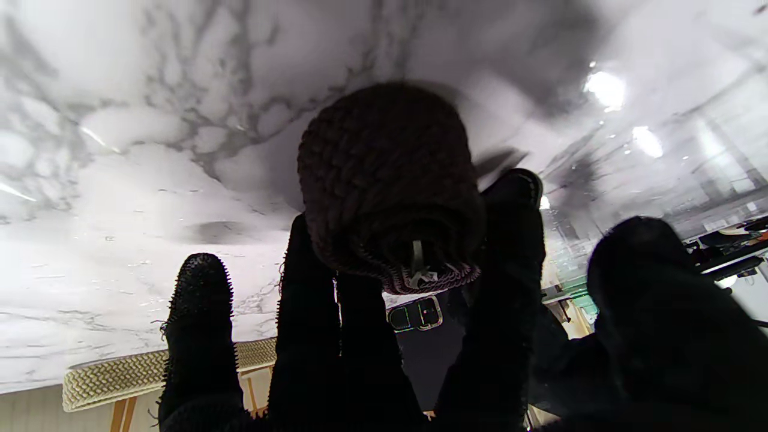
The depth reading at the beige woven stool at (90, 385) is 28.8 centimetres.
